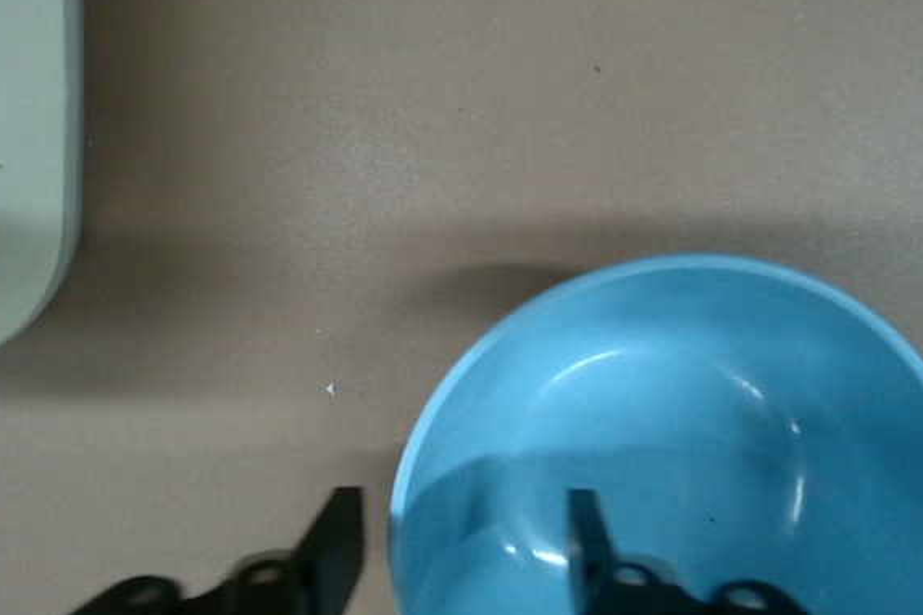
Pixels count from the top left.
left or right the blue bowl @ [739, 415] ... right
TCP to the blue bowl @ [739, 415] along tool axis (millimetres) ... 22
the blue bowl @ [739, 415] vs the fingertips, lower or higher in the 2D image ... higher
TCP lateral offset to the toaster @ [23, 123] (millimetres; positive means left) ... 98
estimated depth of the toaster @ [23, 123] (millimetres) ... 140
